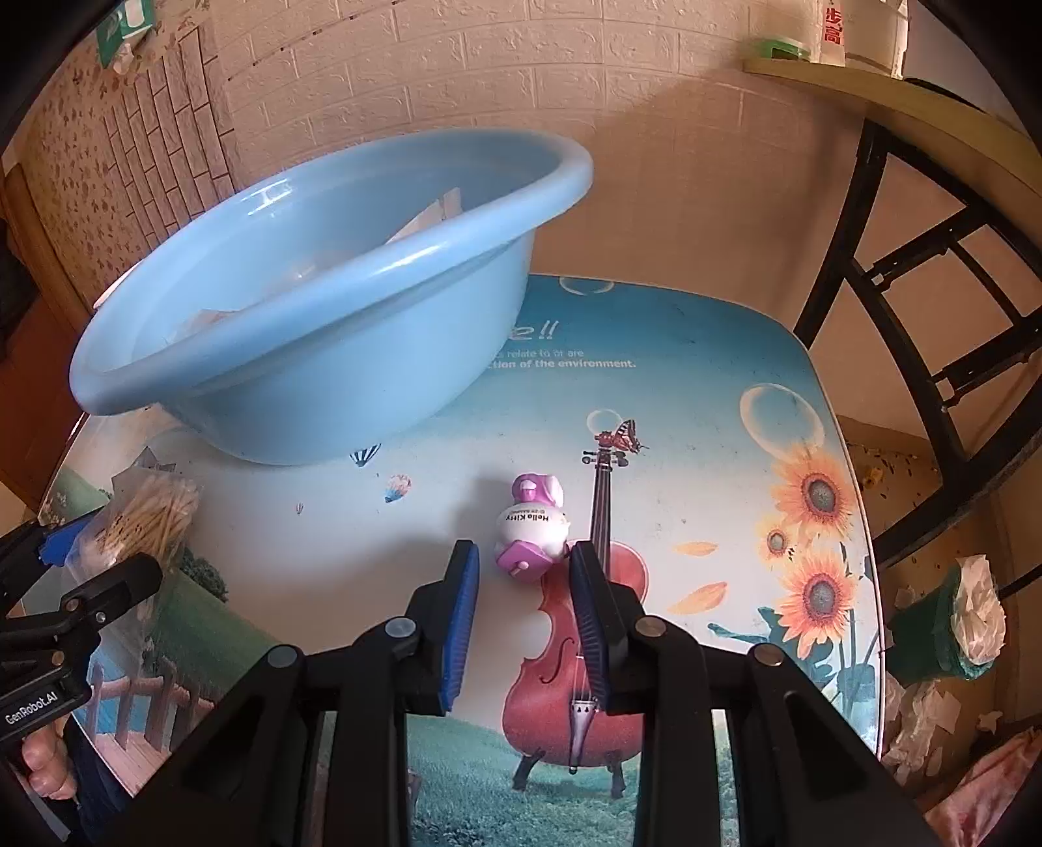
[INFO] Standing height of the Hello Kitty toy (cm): 2.0
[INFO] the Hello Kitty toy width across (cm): 2.3
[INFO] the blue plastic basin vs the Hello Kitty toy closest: blue plastic basin
